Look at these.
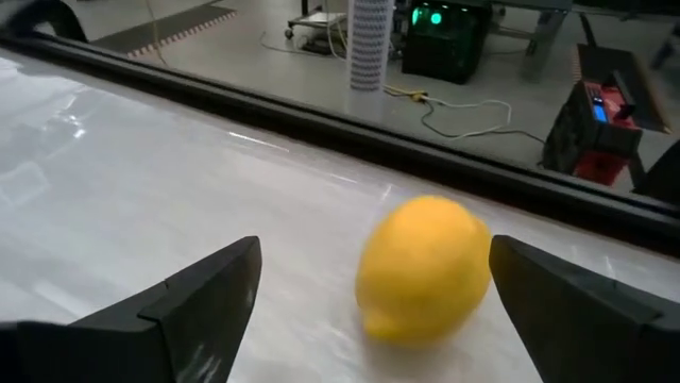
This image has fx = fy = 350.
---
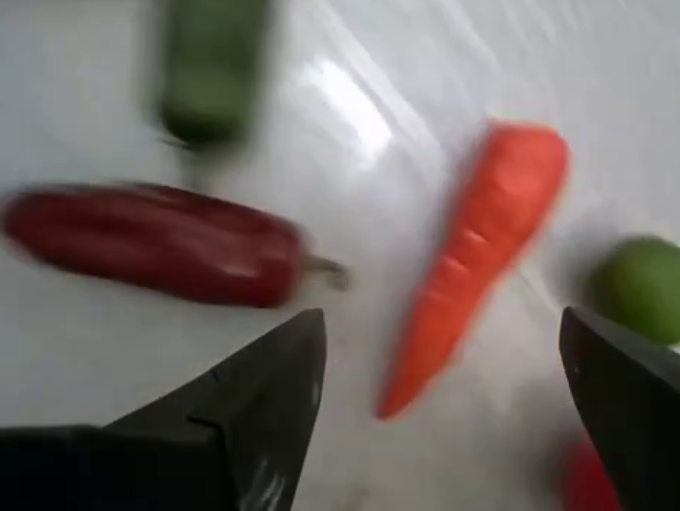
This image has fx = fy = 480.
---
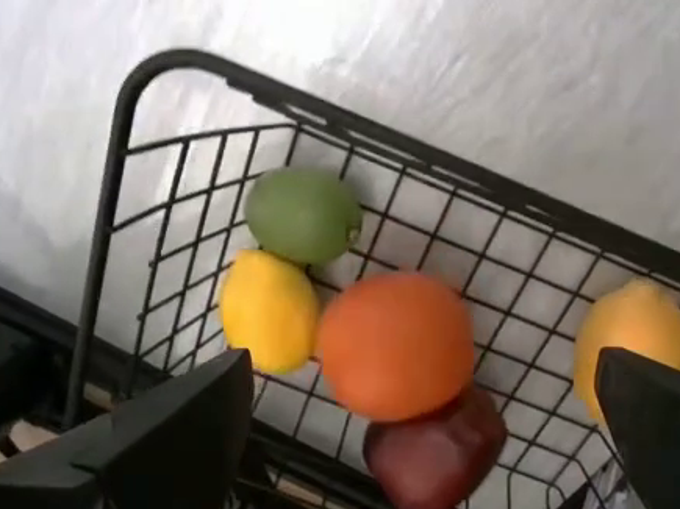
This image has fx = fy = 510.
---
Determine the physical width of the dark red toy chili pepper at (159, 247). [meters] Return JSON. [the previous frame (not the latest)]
{"value_m": 0.042}

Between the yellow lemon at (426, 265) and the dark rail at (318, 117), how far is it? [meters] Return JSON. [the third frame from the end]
{"value_m": 0.161}

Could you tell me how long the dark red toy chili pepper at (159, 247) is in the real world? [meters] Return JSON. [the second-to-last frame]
{"value_m": 0.122}

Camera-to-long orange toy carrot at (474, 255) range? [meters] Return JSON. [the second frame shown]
{"value_m": 0.206}

